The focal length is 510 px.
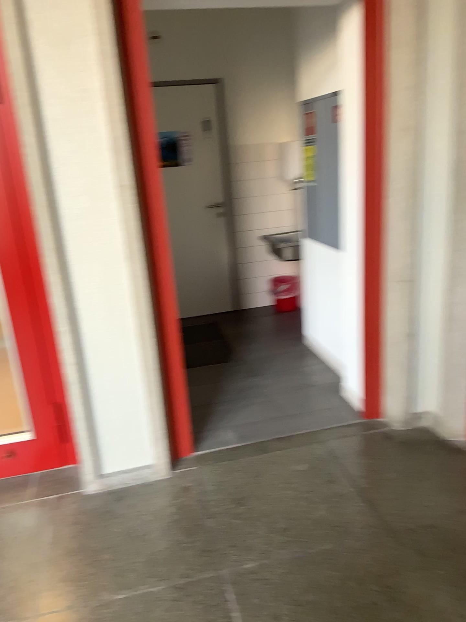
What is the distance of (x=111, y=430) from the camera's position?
7.93 feet

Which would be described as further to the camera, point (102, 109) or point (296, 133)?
point (296, 133)

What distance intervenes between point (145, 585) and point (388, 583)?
863 millimetres

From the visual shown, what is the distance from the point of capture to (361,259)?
2.64 metres

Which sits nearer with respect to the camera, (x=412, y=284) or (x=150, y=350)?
(x=150, y=350)

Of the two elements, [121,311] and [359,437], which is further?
[359,437]

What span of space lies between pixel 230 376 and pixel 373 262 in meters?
1.37

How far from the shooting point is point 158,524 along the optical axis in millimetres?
2168

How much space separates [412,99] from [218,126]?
2.46 metres

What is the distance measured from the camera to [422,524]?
2.05 meters

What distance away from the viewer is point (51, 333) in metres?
2.44

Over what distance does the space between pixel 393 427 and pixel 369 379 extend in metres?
0.28

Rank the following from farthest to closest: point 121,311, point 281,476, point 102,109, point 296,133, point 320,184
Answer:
1. point 296,133
2. point 320,184
3. point 281,476
4. point 121,311
5. point 102,109

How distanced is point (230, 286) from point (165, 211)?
98 cm

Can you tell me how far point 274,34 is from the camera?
436 cm

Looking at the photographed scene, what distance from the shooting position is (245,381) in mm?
3432

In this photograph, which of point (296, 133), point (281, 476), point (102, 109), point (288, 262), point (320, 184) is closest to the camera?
point (102, 109)

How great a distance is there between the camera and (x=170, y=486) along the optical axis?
95.0 inches

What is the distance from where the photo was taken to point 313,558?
192 centimetres

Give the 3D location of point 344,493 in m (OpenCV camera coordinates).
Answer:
(0.49, 0.81, 2.27)

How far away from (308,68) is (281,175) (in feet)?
4.29

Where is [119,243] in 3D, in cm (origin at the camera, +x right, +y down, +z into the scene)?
(-49, -28, 218)

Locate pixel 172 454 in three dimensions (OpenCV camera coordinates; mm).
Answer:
(-306, 720, 2553)
